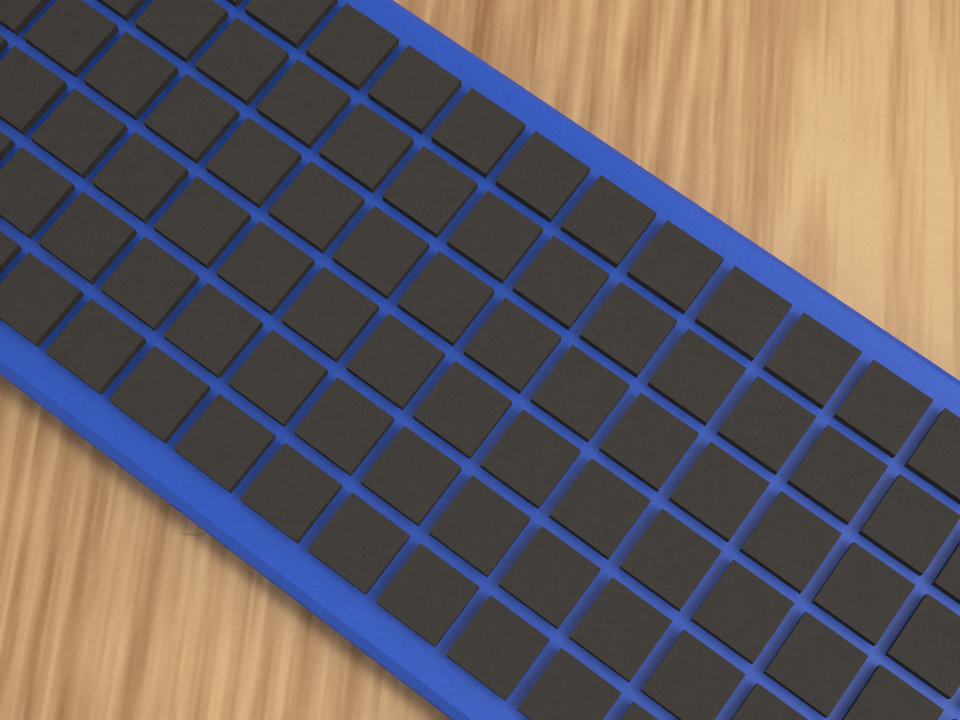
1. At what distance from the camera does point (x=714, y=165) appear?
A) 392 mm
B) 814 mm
A) 392 mm
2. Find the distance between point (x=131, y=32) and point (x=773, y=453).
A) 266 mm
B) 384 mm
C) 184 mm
C) 184 mm
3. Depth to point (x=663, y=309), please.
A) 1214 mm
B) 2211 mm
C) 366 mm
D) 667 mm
C) 366 mm
